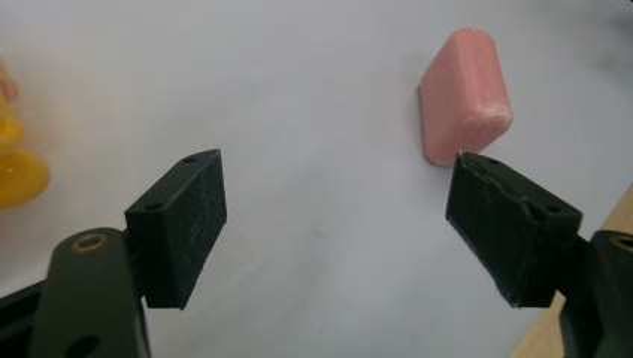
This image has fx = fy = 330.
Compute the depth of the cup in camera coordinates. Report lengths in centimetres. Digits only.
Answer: Cup not found
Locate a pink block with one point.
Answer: (465, 93)
